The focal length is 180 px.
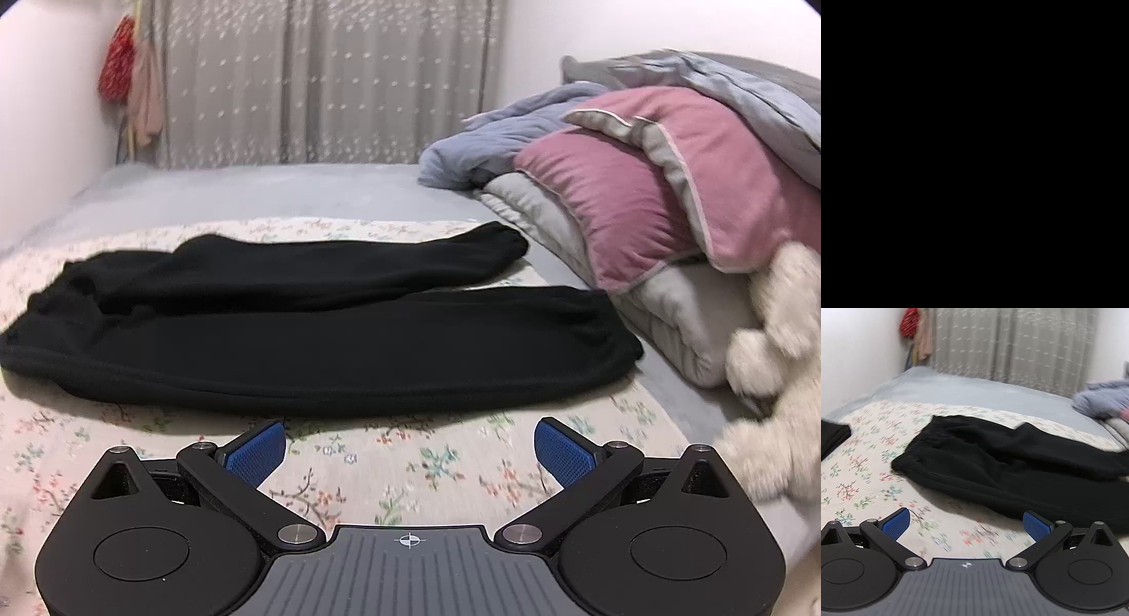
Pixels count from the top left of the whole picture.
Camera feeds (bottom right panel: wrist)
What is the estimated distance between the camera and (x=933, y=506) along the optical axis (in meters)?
0.284

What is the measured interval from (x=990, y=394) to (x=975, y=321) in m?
1.637

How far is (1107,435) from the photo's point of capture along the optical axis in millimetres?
743

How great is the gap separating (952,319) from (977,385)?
1.491 metres

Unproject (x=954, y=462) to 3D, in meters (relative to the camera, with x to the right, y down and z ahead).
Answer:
(-0.039, 0.000, 0.339)

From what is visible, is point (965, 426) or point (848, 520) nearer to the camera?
point (848, 520)

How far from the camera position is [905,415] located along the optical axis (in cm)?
58.4

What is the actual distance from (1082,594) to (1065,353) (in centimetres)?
263.1

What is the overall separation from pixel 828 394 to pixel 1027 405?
1.430 metres

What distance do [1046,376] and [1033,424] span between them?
74.93 inches

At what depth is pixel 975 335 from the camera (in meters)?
1.865

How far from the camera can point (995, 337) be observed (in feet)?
6.042

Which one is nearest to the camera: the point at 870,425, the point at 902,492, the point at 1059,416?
the point at 902,492

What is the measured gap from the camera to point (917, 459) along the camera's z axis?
33.7 cm

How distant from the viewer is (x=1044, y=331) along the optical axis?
1.709 m

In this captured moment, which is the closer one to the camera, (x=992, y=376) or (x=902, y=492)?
(x=902, y=492)

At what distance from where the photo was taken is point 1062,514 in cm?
24.6

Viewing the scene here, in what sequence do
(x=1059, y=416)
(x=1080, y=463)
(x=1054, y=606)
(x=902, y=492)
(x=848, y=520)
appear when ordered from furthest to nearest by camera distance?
(x=1059, y=416)
(x=1080, y=463)
(x=902, y=492)
(x=848, y=520)
(x=1054, y=606)

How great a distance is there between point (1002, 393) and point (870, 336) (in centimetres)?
148.6

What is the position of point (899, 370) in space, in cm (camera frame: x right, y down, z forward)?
(-96.9, -123.0, 196.6)

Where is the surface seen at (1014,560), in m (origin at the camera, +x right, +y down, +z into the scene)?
(0.016, 0.038, 0.060)

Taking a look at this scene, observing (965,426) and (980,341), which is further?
(980,341)

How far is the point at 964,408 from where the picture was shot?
68.5 centimetres
